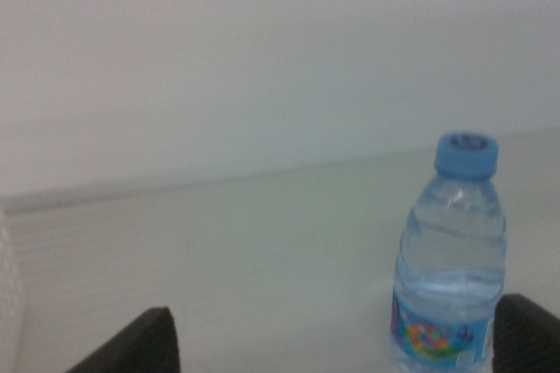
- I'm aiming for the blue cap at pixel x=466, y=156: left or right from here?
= right
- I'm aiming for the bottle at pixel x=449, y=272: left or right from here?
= right
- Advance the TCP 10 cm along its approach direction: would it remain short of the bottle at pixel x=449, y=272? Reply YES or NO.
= YES
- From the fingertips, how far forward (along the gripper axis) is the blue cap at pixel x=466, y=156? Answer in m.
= 0.155
